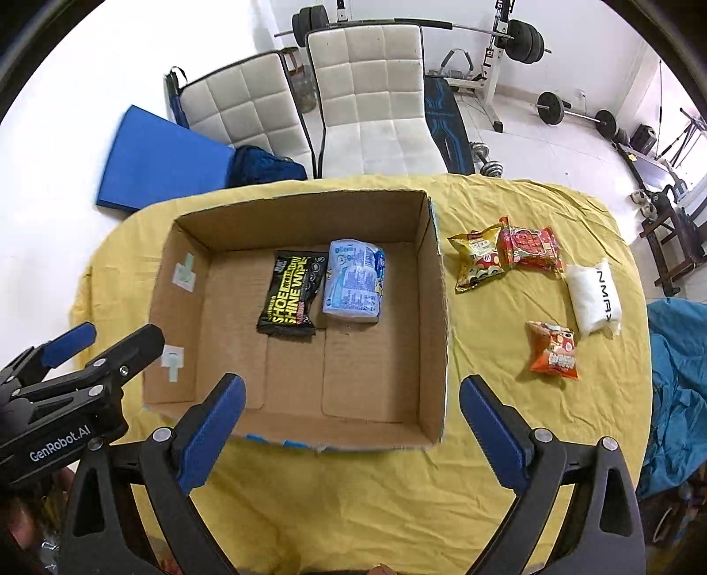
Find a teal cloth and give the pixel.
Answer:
(676, 381)

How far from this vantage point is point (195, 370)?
0.35m

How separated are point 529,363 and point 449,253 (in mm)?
192

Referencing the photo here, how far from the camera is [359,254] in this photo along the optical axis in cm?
32.4

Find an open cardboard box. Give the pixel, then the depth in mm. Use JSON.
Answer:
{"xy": [435, 274], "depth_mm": 258}

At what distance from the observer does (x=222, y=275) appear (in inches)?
15.16

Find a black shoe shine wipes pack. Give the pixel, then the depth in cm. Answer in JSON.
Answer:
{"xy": [292, 294], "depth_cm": 34.5}

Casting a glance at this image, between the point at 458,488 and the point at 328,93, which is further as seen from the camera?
the point at 328,93

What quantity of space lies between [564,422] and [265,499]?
432 mm

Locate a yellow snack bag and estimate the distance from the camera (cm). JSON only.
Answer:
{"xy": [477, 259], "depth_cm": 31.2}

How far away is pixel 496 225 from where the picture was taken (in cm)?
32.2

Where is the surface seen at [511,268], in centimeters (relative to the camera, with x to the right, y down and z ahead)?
(22.8, -4.4, 33.7)

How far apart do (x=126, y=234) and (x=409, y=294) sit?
1.967 ft

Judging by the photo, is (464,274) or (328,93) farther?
(328,93)

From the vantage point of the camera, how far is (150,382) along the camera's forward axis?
256 mm

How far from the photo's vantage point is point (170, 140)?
539mm

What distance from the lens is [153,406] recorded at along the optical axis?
0.807 ft

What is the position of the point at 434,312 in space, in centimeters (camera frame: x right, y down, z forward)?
(8.4, 1.2, 26.1)

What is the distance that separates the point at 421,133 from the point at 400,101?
0.508ft

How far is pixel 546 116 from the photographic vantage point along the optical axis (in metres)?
1.33

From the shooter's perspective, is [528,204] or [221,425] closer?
[221,425]

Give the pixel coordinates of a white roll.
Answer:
(594, 297)

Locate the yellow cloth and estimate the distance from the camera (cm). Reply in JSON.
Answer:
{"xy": [464, 479], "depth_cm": 27.0}
